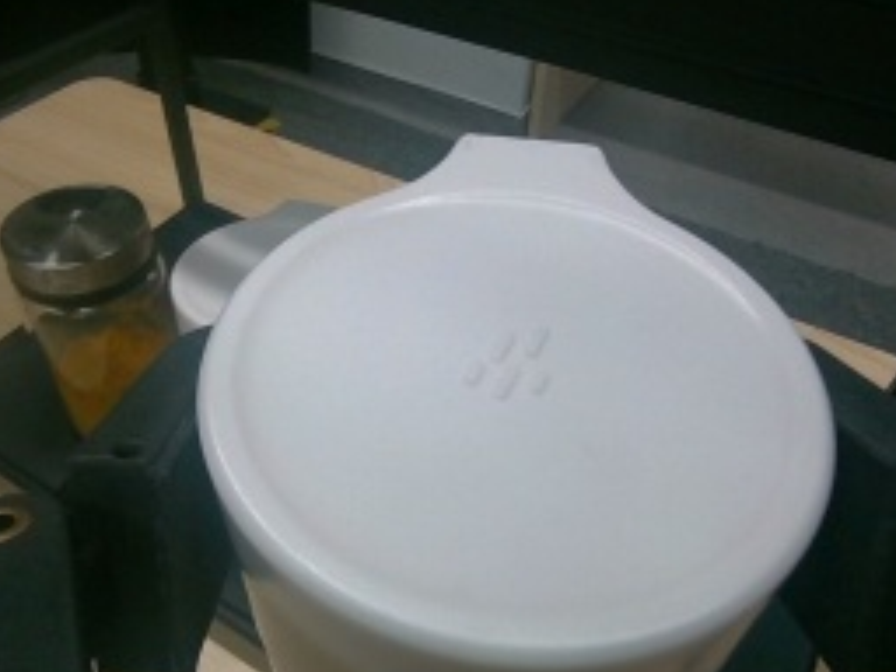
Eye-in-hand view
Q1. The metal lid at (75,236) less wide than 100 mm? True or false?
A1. True.

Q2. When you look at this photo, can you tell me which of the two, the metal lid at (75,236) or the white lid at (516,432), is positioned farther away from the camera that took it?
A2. The metal lid.

